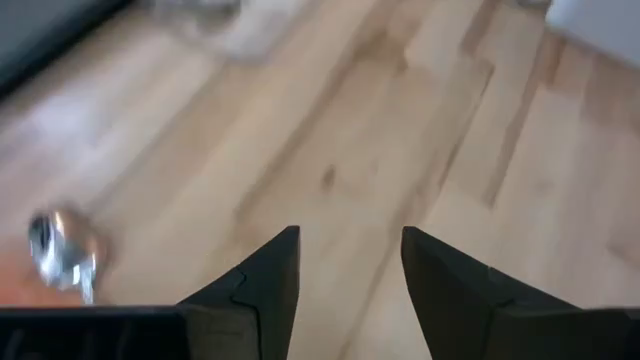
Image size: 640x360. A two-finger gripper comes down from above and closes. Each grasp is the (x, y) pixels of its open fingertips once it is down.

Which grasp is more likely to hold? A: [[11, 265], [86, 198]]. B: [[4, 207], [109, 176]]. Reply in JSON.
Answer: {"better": "A", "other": "misses"}

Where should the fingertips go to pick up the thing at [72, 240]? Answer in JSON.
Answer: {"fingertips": [[20, 266], [107, 225]]}

